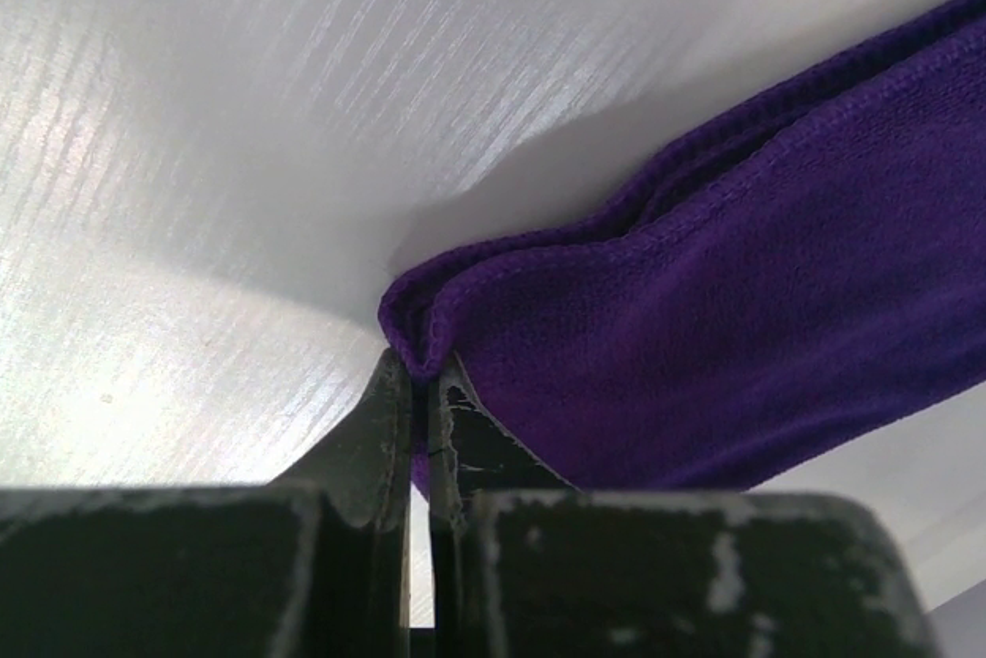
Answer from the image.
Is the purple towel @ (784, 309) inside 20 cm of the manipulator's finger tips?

Yes.

